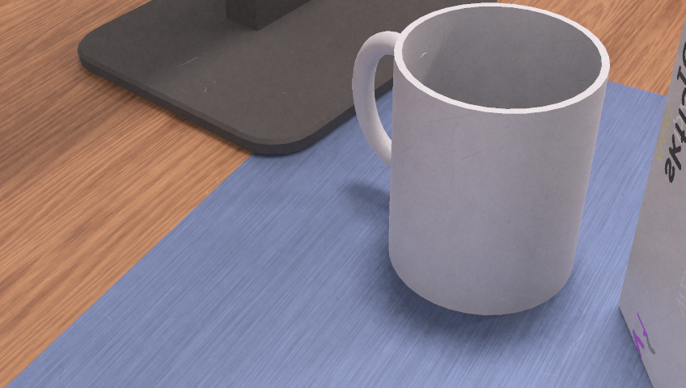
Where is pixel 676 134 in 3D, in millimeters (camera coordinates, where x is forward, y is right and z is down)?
(349, 117, -21)

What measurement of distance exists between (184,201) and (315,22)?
167 millimetres

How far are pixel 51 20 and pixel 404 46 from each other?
0.31 metres

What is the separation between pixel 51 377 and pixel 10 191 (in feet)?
0.42

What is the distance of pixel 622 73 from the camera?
1.856 feet

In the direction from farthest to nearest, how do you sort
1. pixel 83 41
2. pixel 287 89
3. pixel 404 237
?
pixel 83 41
pixel 287 89
pixel 404 237

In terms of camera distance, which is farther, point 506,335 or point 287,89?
point 287,89

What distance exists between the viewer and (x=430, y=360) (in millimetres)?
399

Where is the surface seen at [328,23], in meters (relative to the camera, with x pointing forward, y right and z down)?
(0.592, -0.008, -0.101)

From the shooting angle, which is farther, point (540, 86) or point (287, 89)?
point (287, 89)

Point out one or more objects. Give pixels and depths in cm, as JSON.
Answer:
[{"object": "mug", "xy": [484, 165], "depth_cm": 37.0}]

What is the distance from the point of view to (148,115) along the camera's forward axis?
536mm

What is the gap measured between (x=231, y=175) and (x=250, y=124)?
1.24 inches

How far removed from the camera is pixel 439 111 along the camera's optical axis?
0.36 meters

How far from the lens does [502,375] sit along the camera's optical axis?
39.2cm

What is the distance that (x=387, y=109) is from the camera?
53.8 cm

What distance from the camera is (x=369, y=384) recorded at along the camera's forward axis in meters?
0.39

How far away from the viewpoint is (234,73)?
21.63 inches
